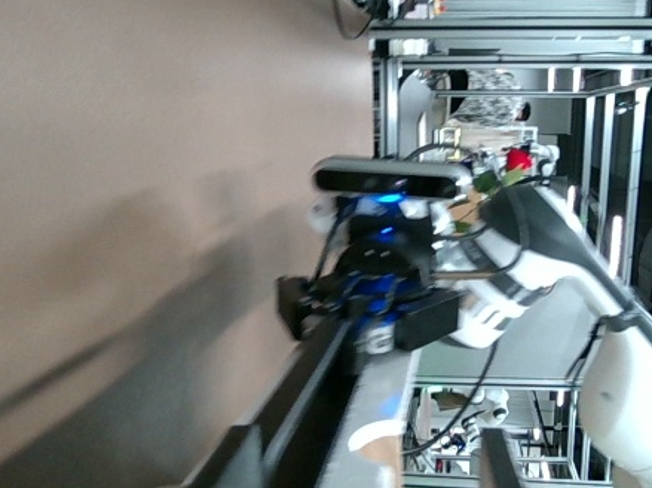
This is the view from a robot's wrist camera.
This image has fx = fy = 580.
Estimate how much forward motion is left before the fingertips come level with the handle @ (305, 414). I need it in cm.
5.3 centimeters

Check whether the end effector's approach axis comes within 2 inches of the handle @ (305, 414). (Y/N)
Y

